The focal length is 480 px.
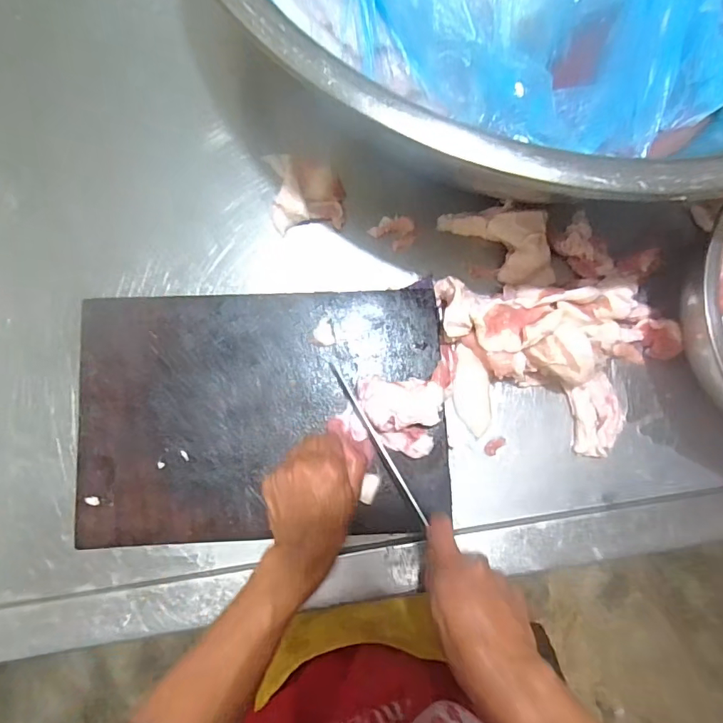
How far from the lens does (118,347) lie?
51.3 cm

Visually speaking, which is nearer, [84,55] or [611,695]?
[84,55]

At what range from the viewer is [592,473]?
1.735 feet

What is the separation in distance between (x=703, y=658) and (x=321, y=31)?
1.74 meters

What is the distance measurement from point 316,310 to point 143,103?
1.105 ft

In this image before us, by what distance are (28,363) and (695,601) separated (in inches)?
65.09

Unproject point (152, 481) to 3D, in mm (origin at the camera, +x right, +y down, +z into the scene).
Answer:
(-210, 121, 488)

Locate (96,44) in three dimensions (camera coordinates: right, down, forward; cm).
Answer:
(-32.2, -38.5, 58.9)

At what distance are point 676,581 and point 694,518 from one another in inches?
41.64

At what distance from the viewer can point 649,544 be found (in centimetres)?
50.9

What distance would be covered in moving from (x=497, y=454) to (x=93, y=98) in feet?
2.07

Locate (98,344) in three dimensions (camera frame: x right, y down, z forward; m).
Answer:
(-0.278, -0.018, 0.513)

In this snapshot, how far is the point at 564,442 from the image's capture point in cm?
53.4

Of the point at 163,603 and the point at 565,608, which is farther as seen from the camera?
the point at 565,608

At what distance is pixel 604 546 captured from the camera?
0.51 meters

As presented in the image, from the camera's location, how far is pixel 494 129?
531mm

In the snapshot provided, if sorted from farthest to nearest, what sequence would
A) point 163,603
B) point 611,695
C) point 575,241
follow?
1. point 611,695
2. point 575,241
3. point 163,603

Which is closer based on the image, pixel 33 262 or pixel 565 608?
pixel 33 262

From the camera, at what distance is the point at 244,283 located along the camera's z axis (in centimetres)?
54.4

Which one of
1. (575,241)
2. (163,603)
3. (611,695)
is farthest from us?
(611,695)

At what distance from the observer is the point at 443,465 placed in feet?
1.66

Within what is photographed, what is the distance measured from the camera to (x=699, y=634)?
1.34 metres

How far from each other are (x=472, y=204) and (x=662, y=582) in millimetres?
1302
